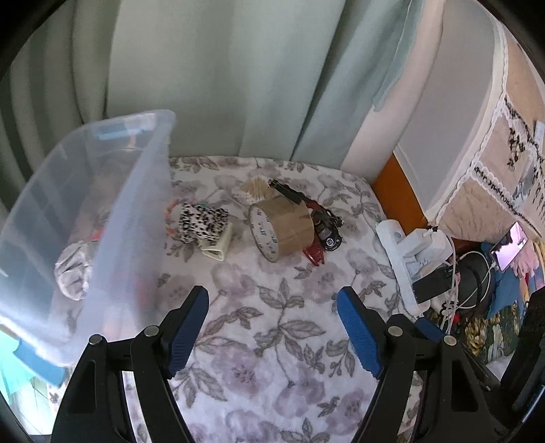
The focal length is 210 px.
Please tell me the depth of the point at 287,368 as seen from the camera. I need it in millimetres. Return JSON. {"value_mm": 219}
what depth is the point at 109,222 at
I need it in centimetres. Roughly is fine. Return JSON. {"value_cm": 12}
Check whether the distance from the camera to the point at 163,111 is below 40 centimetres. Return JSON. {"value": true}
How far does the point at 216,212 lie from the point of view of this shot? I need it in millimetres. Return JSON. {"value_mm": 283}
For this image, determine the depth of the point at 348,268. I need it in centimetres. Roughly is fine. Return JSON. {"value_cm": 32}
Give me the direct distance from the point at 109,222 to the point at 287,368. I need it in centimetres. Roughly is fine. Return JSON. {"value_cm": 24}
